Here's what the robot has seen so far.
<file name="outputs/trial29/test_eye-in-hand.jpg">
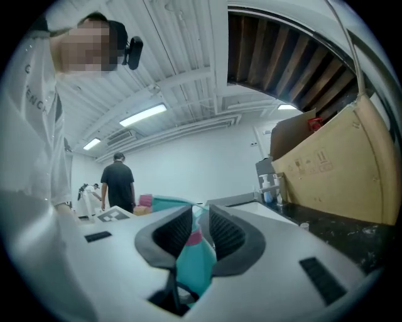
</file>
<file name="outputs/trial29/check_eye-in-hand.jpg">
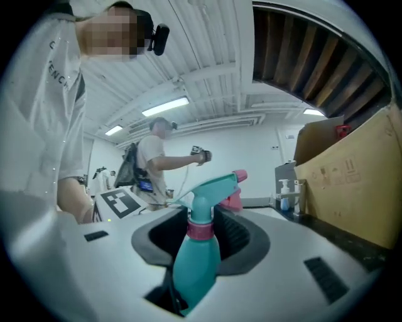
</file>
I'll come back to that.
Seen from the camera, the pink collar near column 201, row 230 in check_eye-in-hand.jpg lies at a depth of 0.09 meters.
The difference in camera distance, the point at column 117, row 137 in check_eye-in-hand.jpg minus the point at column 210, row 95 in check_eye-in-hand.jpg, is 1.37 meters.
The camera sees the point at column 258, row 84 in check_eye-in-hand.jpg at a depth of 1.28 meters.
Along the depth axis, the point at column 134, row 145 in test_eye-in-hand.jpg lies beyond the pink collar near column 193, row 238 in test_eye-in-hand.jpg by 2.69 meters.
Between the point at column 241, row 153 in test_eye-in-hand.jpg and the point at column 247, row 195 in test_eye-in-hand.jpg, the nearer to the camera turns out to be the point at column 247, row 195 in test_eye-in-hand.jpg.
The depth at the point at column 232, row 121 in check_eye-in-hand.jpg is 2.29 meters.
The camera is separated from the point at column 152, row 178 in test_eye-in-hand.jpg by 2.78 meters.
